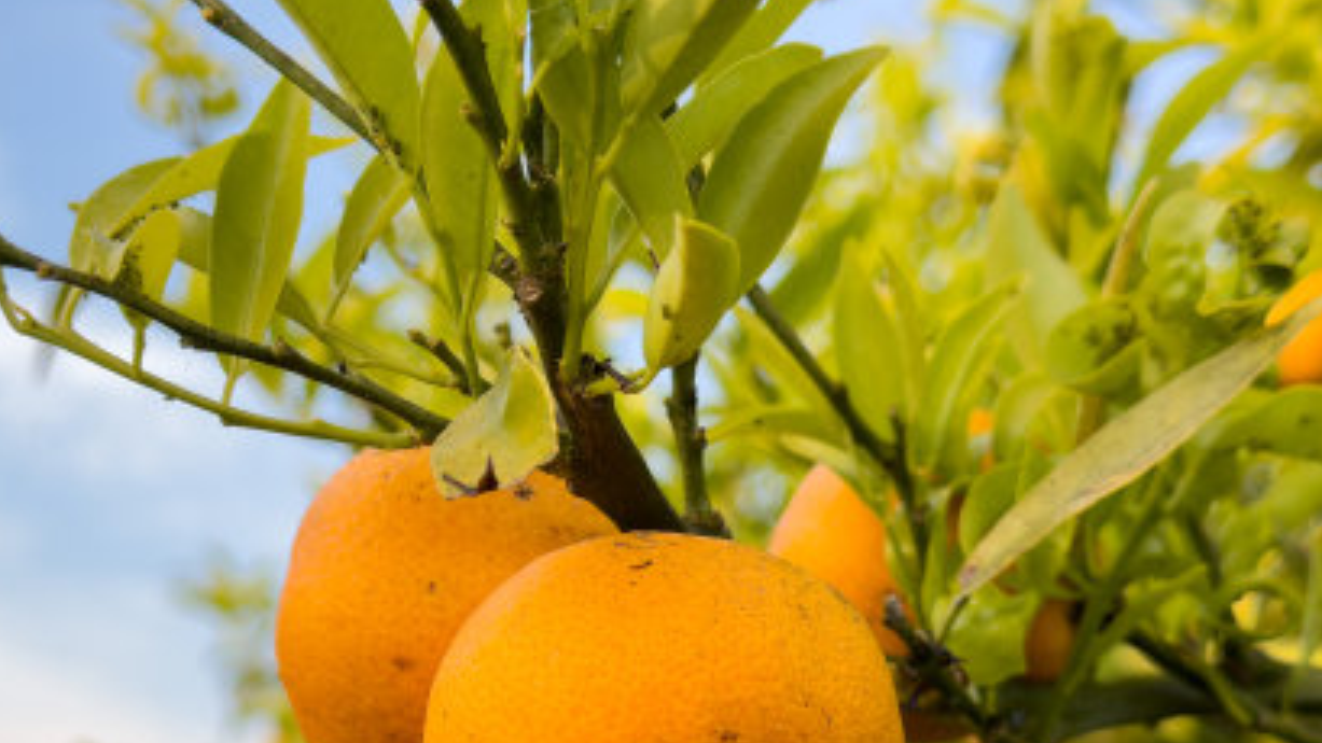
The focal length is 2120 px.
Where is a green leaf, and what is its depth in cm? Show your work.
Location: (256, 218)
Edges: (231, 373), (286, 82)
Size in the image = √((286 − 231)² + (373 − 82)²) = 296 px
Physical size ≈ 4.7 cm
Depth = focal length × physical size / size in the image = 2120 × 4.7 / 296 = 33.7 cm
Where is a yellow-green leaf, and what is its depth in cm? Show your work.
Location: (690, 295)
Edges: (651, 373), (712, 227)
Size in the image = √((712 − 651)² + (373 − 227)²) = 158 px
Physical size ≈ 2.2 cm
Depth = focal length × physical size / size in the image = 2120 × 2.2 / 158 = 29.5 cm
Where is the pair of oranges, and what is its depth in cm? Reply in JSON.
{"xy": [596, 715], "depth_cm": 31.0}
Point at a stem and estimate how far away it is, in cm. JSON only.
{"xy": [202, 334], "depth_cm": 32.2}
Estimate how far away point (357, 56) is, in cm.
31.3
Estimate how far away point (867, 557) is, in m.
0.441
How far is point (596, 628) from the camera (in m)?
0.308
